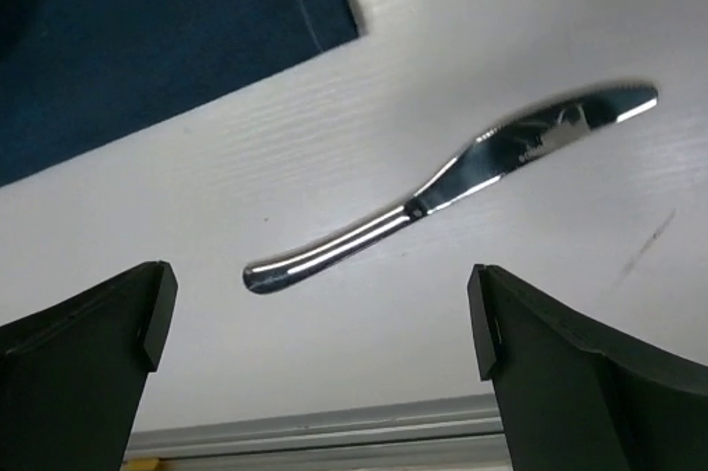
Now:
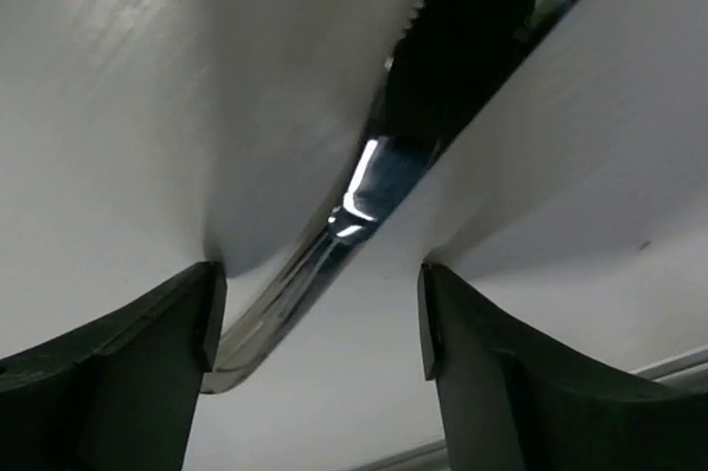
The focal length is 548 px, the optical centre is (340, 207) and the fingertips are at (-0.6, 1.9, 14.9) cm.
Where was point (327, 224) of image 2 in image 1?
[396, 208]
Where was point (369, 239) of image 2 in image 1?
[417, 221]
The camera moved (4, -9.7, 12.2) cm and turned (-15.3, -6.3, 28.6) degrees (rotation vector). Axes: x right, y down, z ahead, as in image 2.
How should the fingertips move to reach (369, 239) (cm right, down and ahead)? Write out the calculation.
In image 1: (417, 221)
Lens distortion: small
Corrected for the turn = (417, 221) rotated by (15.3, 6.3, -28.6) degrees = (441, 20)
Disparity in y = 20 - 239 = -219 px
Pixels from centre = 20 - 207 = -187 px
Depth = (focal length * move down - pixels from centre * move ahead) / disparity = (548 * (-9.7) - (-187) * 12.2) / (-219) = (-5315.6 - (-2281.4)) / (-219) = -3034.2 / (-219) = 13.9 cm
Right of the camera = (x - centre x) * depth / focal length = (369 - 340) * 13.9 / 548 = 0.7 cm
Down from the camera = (y - centre y) * depth / focal length = (239 - 207) * 13.9 / 548 = 0.8 cm
From the fingertips = (right, down, depth) - fingertips = (0.7, 0.8, 13.9) - (-0.6, 1.9, 14.9) = (1.3, -1.1, -1.0) cm
If I closed now, would that point be between the fingertips? maybe
